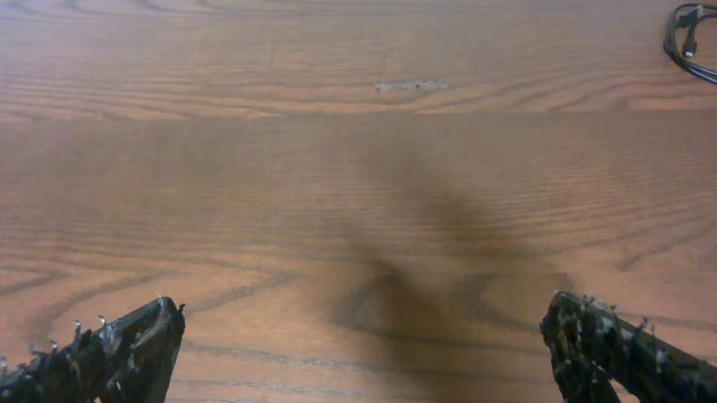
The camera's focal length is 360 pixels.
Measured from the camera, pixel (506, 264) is 29 cm away.
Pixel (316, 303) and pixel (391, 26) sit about 37 cm from each other.
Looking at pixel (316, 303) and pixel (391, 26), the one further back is pixel (391, 26).
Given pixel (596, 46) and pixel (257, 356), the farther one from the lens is pixel (596, 46).
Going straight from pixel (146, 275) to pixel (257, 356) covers 12 cm.
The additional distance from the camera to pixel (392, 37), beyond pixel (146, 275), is 17 cm.
